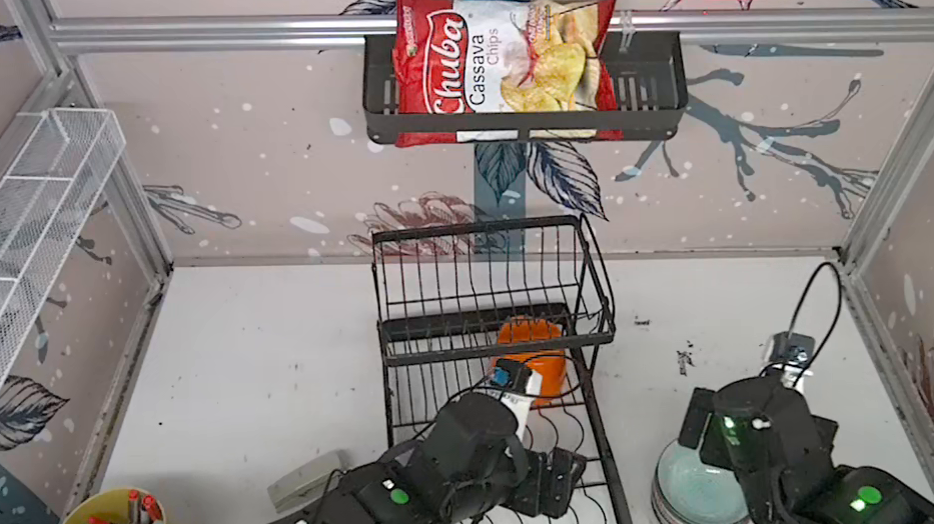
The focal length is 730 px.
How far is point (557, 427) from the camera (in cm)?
99.7
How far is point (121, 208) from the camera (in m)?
1.160
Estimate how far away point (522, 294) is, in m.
0.928
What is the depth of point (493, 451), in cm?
61.4
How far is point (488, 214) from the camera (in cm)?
122.2
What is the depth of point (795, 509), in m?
0.570
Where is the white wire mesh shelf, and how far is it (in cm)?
(48, 168), 91.0 cm
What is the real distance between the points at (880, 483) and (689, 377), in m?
0.527
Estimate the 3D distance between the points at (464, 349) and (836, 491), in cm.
38.4
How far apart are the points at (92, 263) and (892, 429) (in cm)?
119.1
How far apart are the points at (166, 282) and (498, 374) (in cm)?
78.6
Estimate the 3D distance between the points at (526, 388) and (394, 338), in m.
0.400
